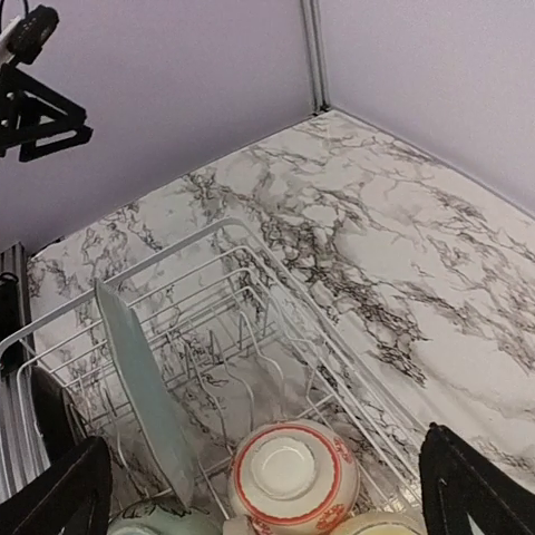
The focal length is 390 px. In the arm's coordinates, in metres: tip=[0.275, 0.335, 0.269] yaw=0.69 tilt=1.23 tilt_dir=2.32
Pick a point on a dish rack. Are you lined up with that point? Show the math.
Dish rack: pixel (250, 356)
Going straight down, the gripper lands at: (306, 524)
Error right in the picture ≈ -0.054 m
Error up in the picture ≈ 0.191 m
Picture right, in the arm's axes = (cos(yaw), sin(yaw)) = (cos(0.69), sin(0.69)) = (0.771, 0.637)
Picture up, in the arm's axes = (-sin(yaw), cos(yaw)) = (-0.637, 0.771)
Move = error right · picture right + error up · picture up = -0.054 · (0.771, 0.637) + 0.191 · (-0.637, 0.771) = (-0.163, 0.113) m
Target = tip + move = (0.275, 0.335) + (-0.163, 0.113) = (0.112, 0.448) m
Length of the move = √((-0.163)² + 0.113²) = 0.198 m
Lined up (within 0.02 m)? 0.198 ≥ 0.02, so no
